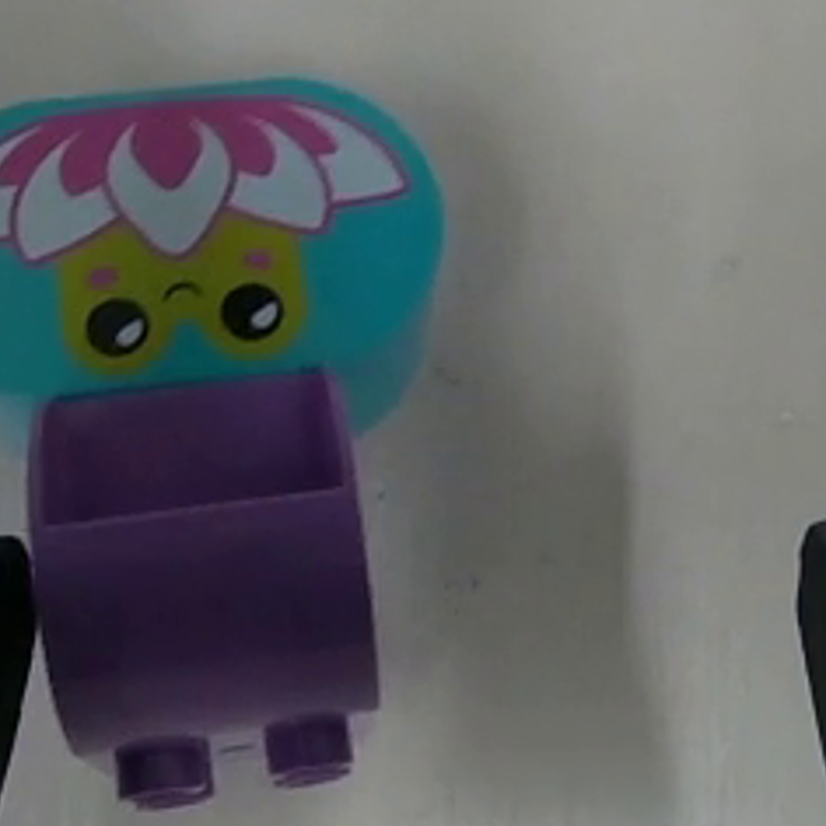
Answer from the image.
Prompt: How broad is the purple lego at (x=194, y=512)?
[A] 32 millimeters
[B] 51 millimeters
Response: [A] 32 millimeters

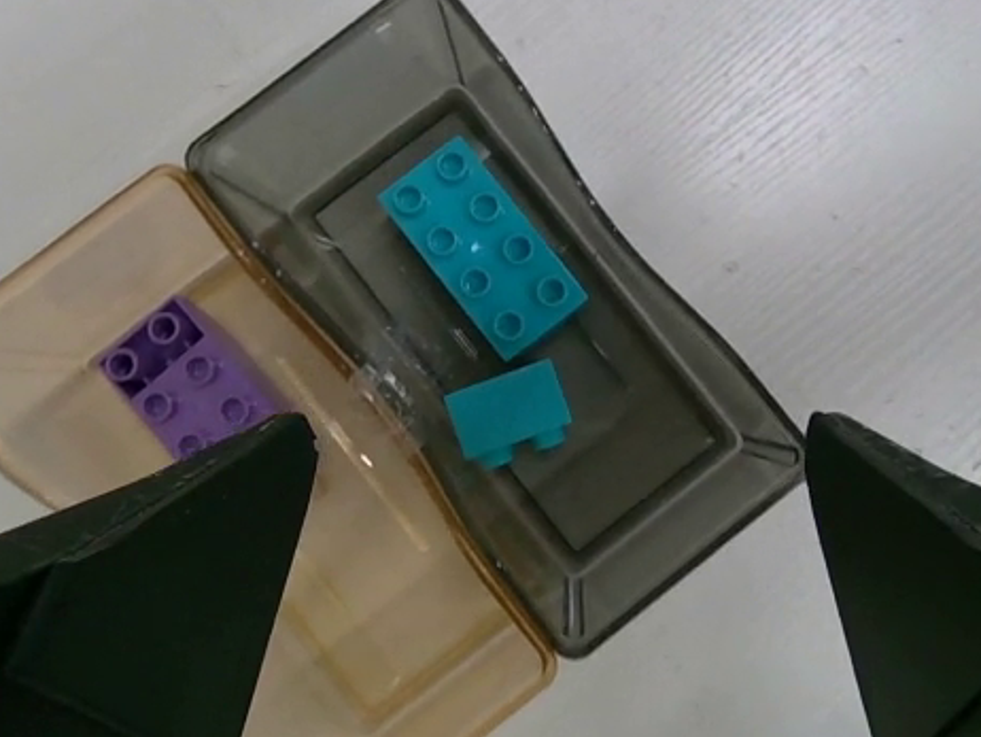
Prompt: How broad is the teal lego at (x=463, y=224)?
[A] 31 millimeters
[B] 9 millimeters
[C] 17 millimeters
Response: [A] 31 millimeters

